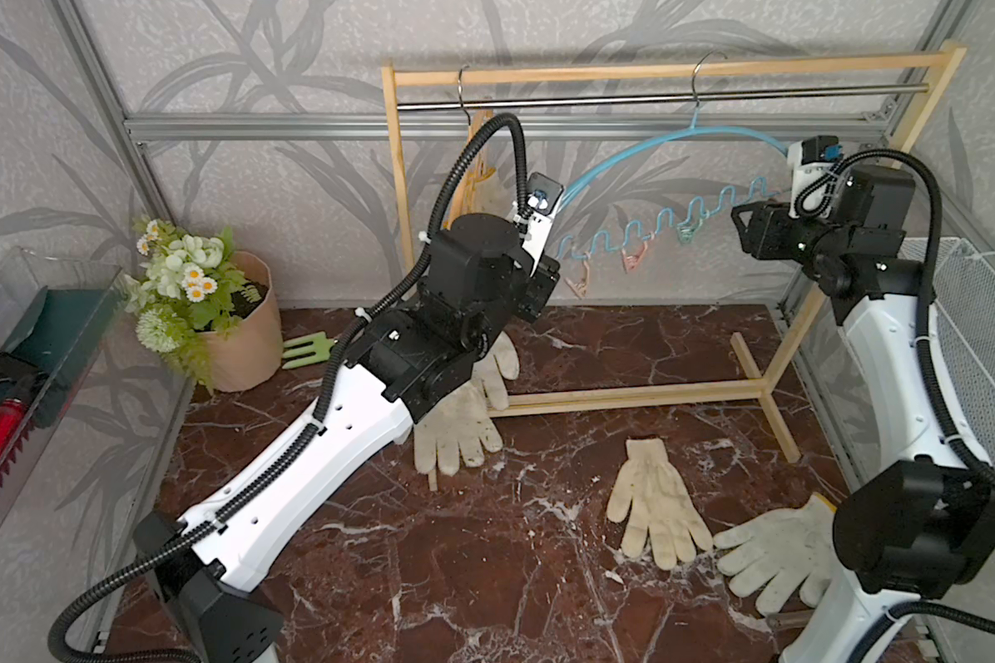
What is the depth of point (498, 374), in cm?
89.0
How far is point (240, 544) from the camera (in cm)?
42.9
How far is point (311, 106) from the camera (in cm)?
95.2
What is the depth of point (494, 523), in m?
0.94
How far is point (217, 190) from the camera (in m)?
1.07
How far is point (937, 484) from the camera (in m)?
0.48
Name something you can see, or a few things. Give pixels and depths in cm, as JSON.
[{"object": "green trowel scoop", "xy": [51, 339], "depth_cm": 75.1}, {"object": "potted white flower plant", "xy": [210, 304], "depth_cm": 89.0}, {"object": "wooden clothes rack", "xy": [948, 54], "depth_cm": 63.9}]
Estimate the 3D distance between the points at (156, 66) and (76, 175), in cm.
20.0
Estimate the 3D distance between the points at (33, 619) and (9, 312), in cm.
39.7
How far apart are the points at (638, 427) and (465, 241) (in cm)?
67.3
